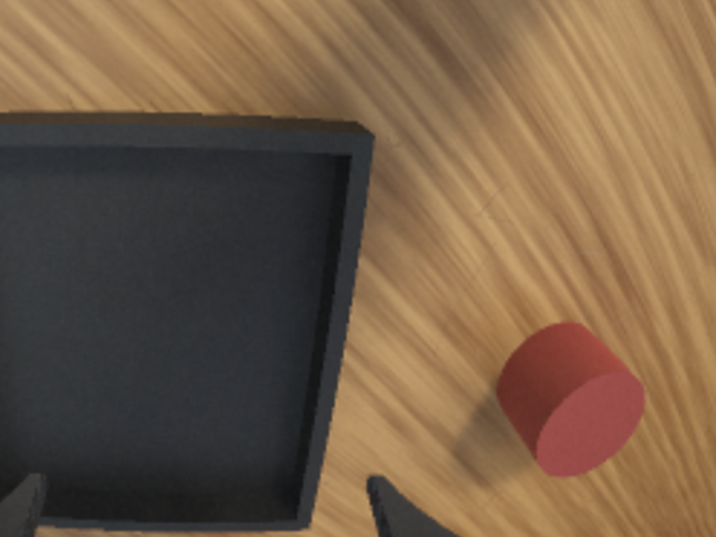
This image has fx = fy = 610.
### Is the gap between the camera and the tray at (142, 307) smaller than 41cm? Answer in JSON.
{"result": true}

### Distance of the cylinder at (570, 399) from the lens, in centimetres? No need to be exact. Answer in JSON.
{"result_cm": 23}

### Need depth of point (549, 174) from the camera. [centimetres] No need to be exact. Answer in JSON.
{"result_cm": 23}

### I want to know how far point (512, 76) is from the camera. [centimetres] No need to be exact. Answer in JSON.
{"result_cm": 21}

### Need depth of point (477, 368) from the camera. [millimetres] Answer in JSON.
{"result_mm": 260}

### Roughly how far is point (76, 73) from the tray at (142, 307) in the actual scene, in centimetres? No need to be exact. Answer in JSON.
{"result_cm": 8}

